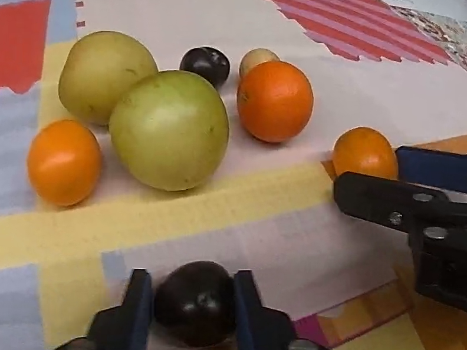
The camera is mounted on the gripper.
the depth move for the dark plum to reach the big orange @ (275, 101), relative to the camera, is farther
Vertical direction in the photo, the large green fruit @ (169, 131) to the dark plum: down.
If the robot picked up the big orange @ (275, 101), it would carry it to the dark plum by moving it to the left in the frame.
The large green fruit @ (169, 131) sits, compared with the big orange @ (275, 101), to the left in the photo.
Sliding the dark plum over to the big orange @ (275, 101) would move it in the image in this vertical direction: up.
